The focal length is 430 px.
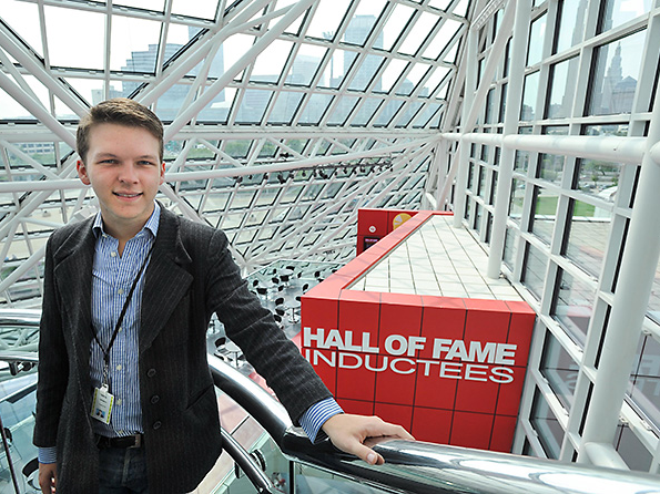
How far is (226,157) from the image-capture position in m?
17.2

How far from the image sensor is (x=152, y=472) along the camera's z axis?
1670 millimetres

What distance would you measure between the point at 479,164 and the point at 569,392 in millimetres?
10813

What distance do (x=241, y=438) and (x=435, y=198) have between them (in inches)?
1190

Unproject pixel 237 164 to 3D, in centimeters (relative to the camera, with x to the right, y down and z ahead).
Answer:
(-373, -334, 1741)

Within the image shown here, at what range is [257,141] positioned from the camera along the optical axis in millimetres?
19869

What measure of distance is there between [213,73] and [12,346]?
14.1 meters

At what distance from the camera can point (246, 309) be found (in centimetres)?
165

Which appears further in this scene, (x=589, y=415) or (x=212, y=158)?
(x=212, y=158)

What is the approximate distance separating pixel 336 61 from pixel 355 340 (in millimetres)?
11646

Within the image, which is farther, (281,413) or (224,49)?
(224,49)

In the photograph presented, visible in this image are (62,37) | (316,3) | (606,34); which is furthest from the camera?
(316,3)

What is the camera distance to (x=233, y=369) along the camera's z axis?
183cm

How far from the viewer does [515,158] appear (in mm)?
11463

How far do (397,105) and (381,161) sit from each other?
578 cm

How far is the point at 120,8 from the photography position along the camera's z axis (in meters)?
11.1

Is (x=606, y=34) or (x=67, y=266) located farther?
(x=606, y=34)

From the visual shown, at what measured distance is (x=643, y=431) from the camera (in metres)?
5.70

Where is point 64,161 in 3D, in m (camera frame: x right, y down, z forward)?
(-9.34, -3.02, 15.01)

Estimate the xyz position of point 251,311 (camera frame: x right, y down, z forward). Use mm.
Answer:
(-304, 250, 1656)

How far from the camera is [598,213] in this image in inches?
290

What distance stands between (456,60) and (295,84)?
8.66 metres

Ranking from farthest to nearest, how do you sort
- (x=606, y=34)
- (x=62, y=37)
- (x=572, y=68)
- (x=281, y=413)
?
1. (x=62, y=37)
2. (x=572, y=68)
3. (x=606, y=34)
4. (x=281, y=413)
